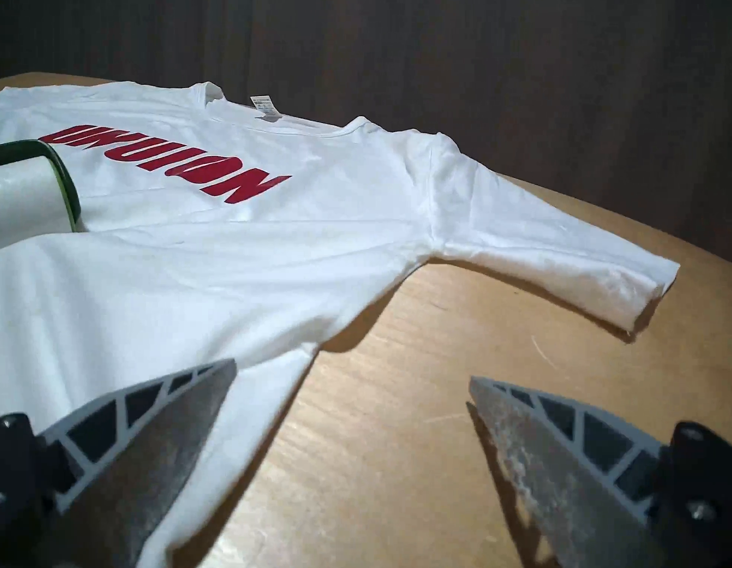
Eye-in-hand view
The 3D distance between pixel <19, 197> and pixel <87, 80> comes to 501 millimetres.
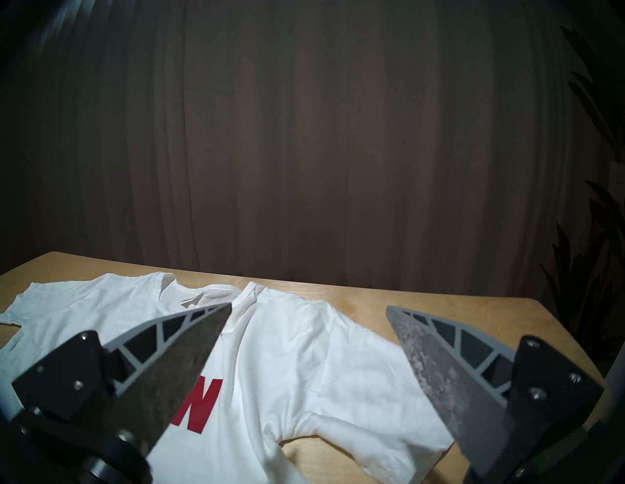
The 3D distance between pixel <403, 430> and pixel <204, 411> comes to 175 millimetres.
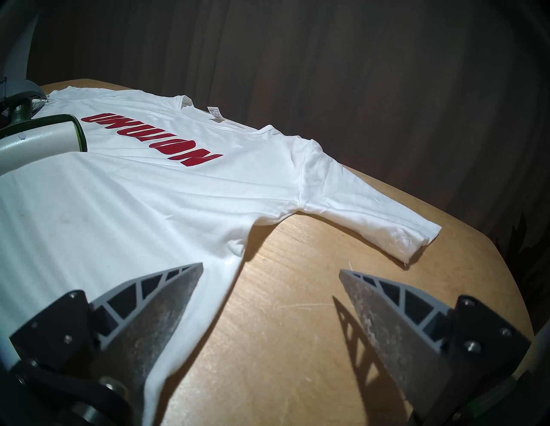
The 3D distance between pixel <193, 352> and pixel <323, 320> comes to 71 millimetres.
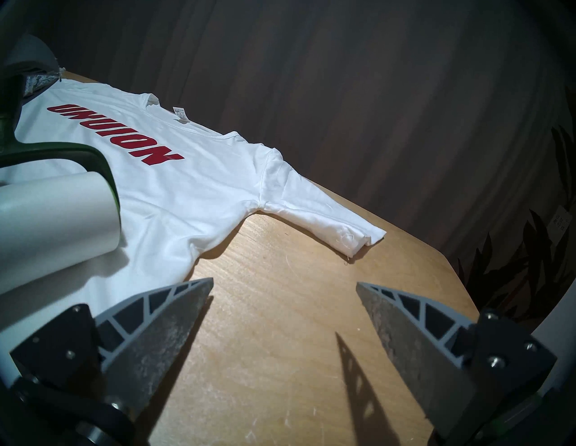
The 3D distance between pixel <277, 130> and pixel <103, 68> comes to 1127 millimetres.
